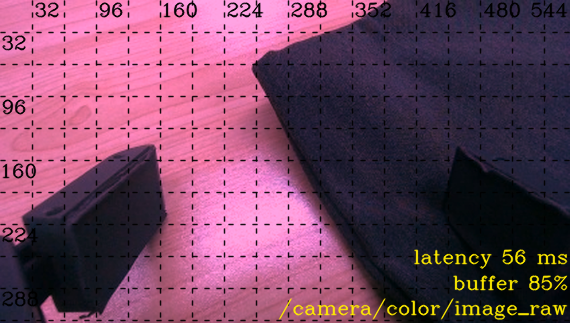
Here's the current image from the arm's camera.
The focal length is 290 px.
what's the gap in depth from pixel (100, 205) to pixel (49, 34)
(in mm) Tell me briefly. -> 73 millimeters more distance.
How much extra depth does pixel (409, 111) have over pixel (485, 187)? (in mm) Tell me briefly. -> Approximately 28 millimeters.
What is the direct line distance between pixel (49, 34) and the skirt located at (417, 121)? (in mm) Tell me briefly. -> Estimated: 165 millimeters.
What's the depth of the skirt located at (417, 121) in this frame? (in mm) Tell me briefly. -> 100 millimeters, roughly.
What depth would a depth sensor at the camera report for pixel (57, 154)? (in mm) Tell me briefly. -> Somewhere near 109 millimeters.
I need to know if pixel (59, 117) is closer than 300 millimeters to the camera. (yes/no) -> Yes
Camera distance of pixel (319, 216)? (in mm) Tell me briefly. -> Approximately 98 millimeters.
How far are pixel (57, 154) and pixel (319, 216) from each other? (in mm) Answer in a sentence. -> It's about 101 millimeters.
